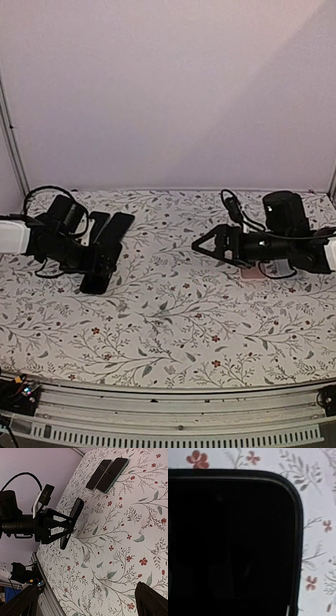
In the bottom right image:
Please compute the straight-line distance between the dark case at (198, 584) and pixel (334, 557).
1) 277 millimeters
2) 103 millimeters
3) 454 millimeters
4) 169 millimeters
4
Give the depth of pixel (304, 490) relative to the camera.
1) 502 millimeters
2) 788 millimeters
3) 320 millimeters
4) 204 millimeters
4
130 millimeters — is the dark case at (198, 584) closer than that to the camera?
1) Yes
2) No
1
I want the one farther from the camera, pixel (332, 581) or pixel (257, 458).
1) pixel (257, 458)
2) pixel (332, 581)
2
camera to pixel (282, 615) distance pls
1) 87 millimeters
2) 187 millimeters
1
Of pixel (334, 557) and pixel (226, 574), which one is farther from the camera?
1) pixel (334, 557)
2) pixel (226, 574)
1
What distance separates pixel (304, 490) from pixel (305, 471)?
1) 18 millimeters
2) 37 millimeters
1
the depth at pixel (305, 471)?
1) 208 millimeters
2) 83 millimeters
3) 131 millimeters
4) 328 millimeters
1
